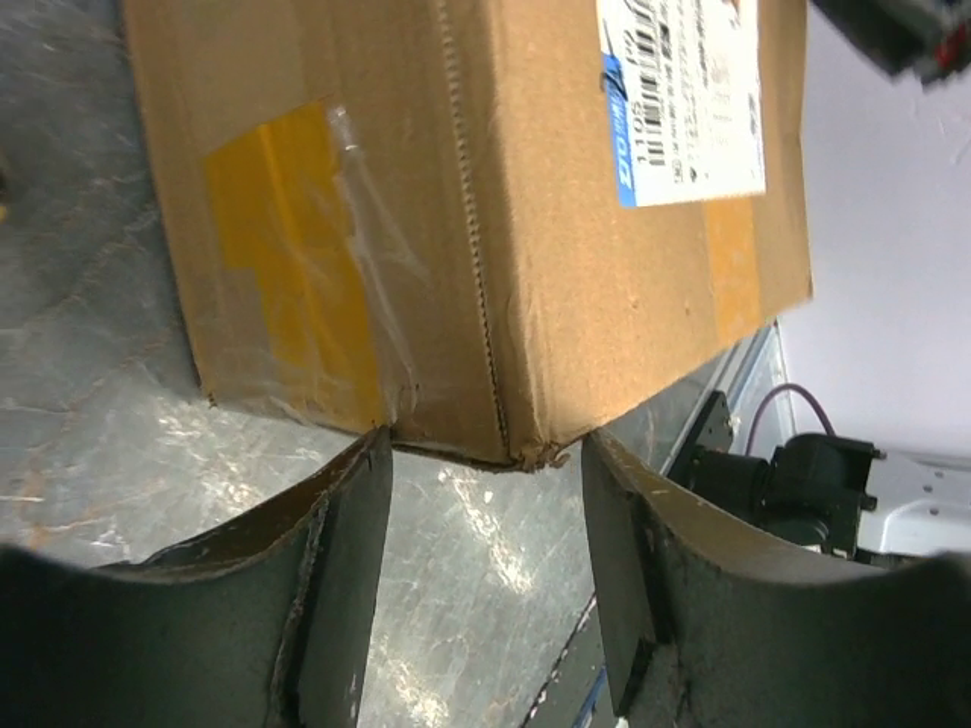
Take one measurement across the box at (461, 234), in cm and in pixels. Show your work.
True size ≈ 27.3 cm
Edges: (167, 234), (807, 234)
Apparent size = 807 - 167 = 640 px
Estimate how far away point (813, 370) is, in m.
0.77
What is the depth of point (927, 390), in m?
0.70
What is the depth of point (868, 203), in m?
0.61
